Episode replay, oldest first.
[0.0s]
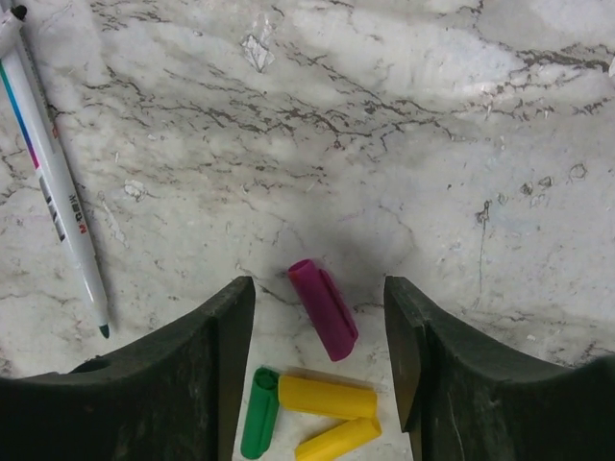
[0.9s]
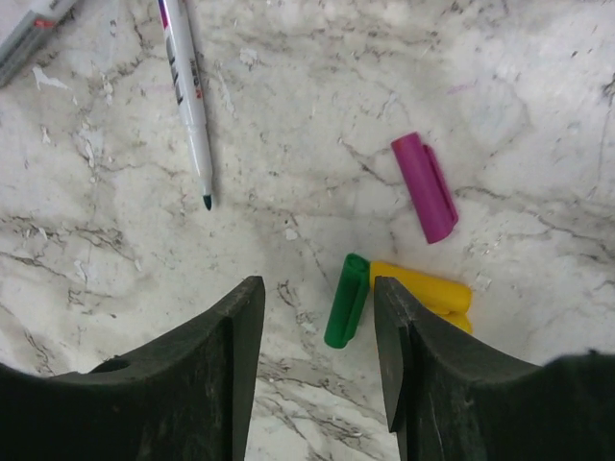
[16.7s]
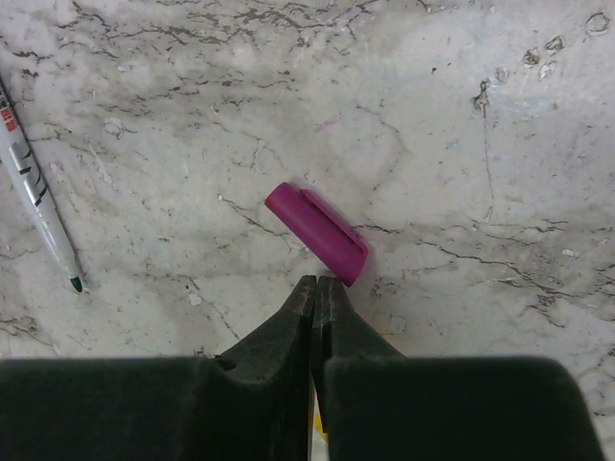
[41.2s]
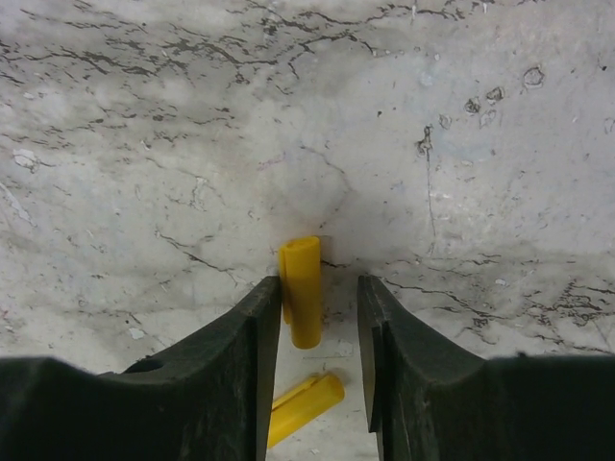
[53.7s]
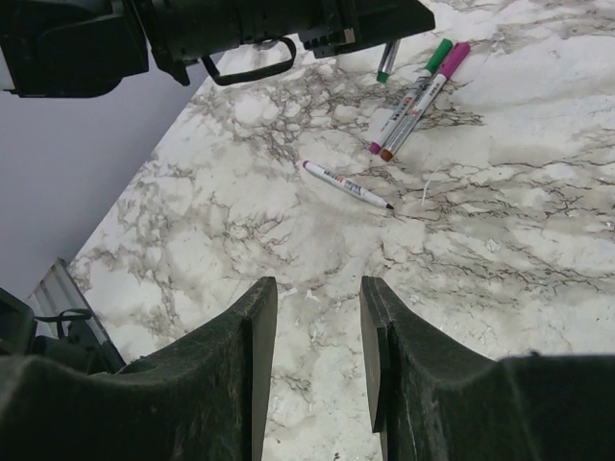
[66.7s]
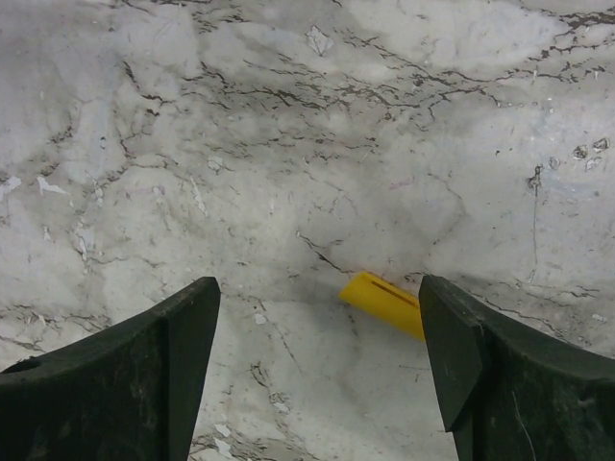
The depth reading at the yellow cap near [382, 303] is 6.7 inches.
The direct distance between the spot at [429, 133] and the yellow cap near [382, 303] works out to 2.8 inches.
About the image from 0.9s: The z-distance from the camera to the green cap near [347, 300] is 6.9 inches.
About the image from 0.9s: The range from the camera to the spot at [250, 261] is 7.6 inches.
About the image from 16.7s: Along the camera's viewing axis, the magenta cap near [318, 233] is 5.7 inches out.
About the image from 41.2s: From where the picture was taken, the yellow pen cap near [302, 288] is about 5.7 inches away.
